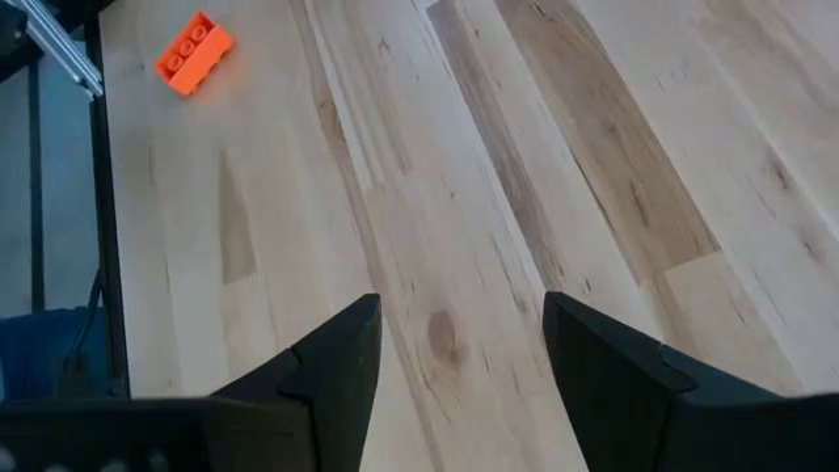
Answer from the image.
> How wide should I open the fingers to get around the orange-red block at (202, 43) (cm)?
3.8 cm.
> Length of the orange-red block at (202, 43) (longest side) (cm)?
6.4 cm.
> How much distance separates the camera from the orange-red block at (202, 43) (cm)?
34.5 cm.
